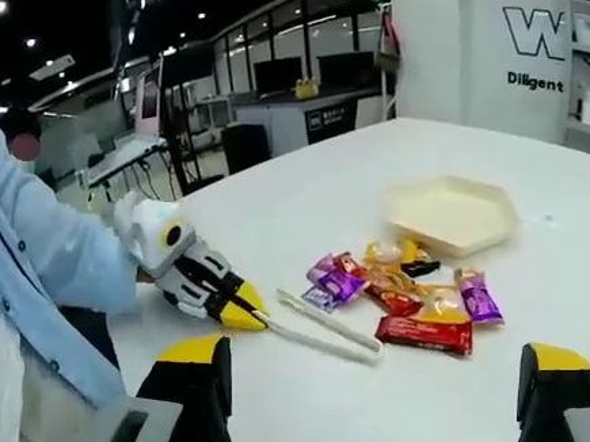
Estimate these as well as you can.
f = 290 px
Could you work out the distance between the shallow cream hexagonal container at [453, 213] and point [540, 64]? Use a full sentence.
Measured in 3D, the distance from the shallow cream hexagonal container at [453, 213] to point [540, 64] is 236.7 cm.

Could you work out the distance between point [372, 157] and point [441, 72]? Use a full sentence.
Measured in 3D, the distance from point [372, 157] to point [441, 72] is 201.2 cm.

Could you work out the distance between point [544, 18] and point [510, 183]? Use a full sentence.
Measured in 3D, the distance from point [544, 18] to point [510, 183] is 230.0 cm.

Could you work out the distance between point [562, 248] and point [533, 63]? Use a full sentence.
Measured in 3D, the distance from point [562, 248] to point [533, 63] is 238.7 cm.

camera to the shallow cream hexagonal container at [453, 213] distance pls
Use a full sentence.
The distance between the lens and the shallow cream hexagonal container at [453, 213] is 40.2 cm.

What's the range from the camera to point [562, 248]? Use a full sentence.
From the viewpoint of this photo, point [562, 248] is 27.4 cm away.

